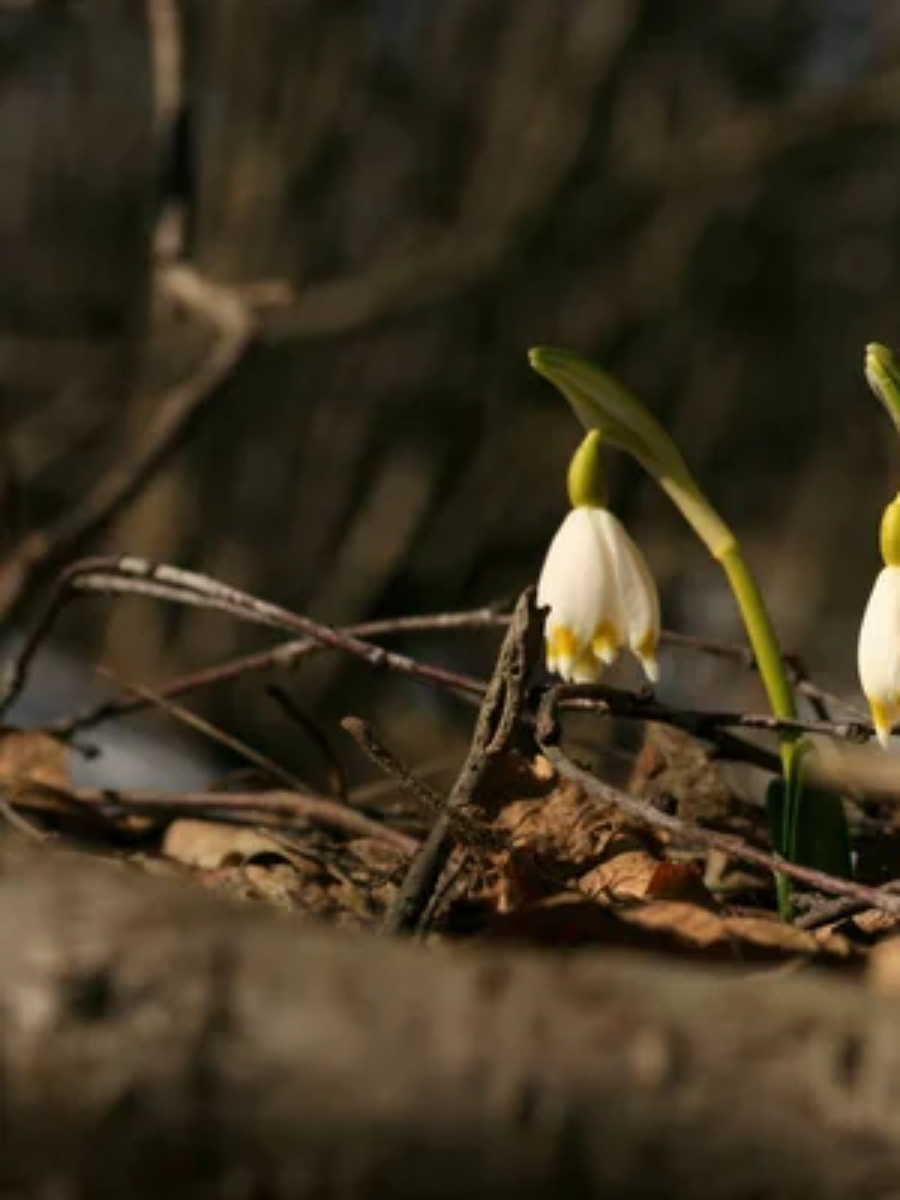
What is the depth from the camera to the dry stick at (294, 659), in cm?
72.8
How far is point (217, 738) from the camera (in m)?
0.729
